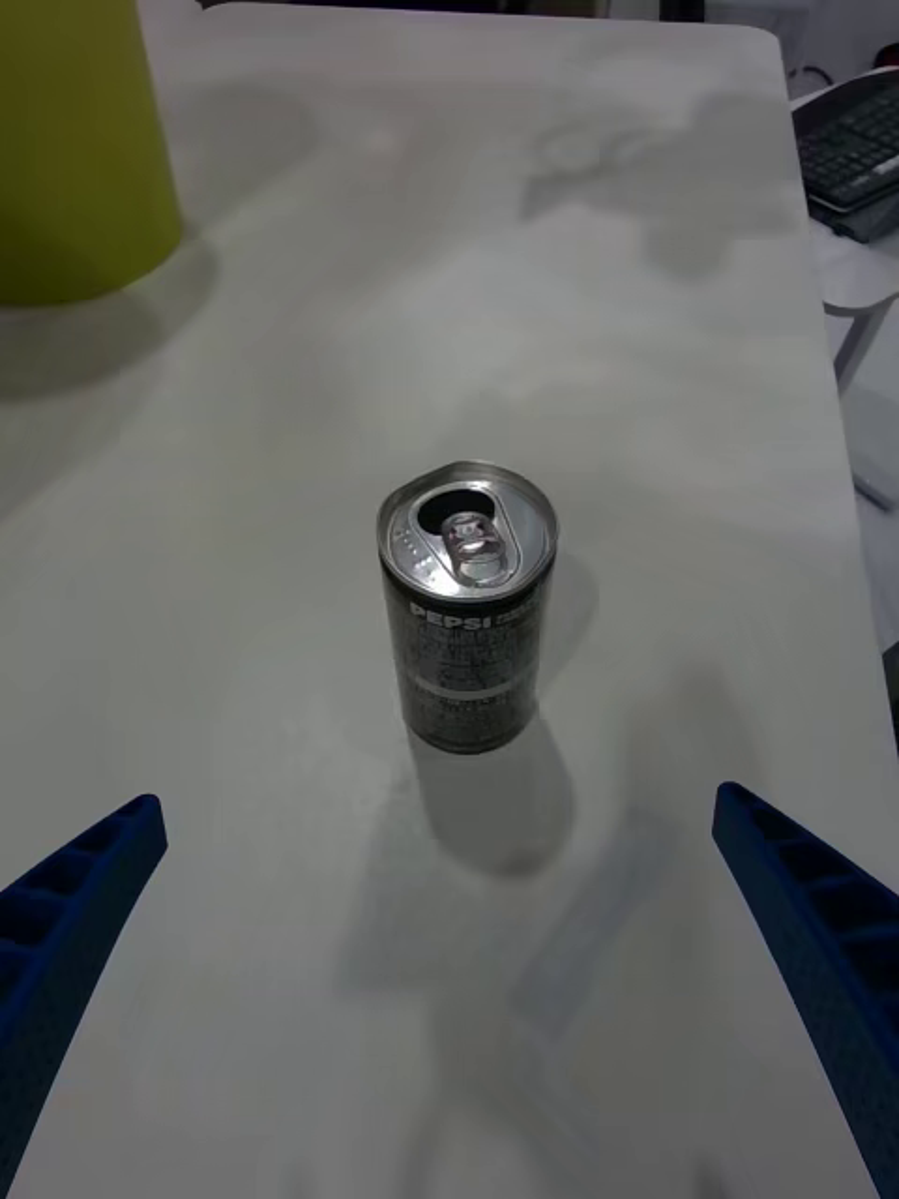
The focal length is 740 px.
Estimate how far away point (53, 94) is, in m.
0.383
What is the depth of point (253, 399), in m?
0.408
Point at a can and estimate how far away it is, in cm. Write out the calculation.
Pixel: (467, 572)
Edges: (388, 606), (544, 606)
Size in the image = 544 - 388 = 156 px
True size ~ 4.7 cm
Distance = focal length * true size / size in the image = 740 * 4.7 / 156 = 22.3 cm
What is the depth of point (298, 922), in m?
0.249
